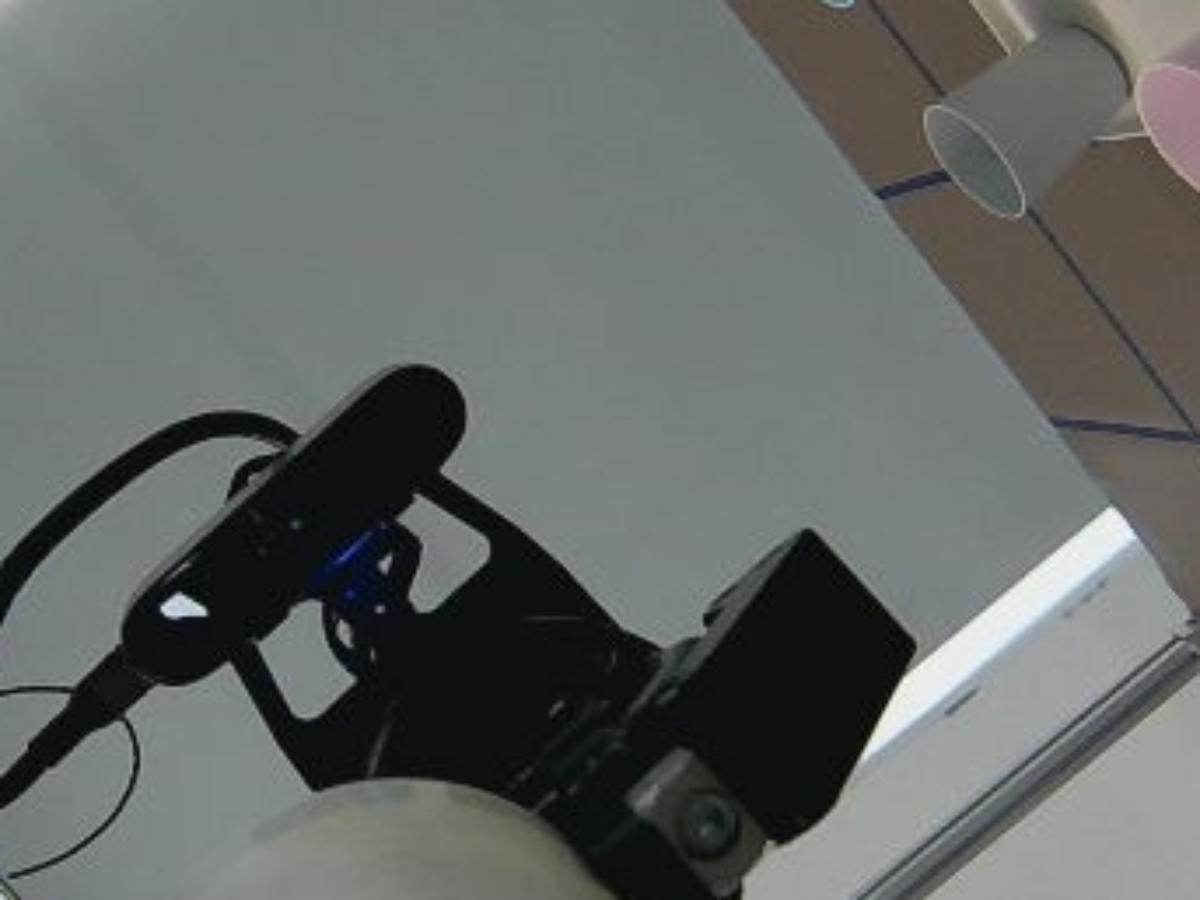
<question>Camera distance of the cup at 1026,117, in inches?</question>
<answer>around 33.1 in</answer>
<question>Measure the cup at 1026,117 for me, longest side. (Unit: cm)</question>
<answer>around 10.2 cm</answer>
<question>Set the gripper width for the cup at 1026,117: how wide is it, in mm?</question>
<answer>around 66 mm</answer>
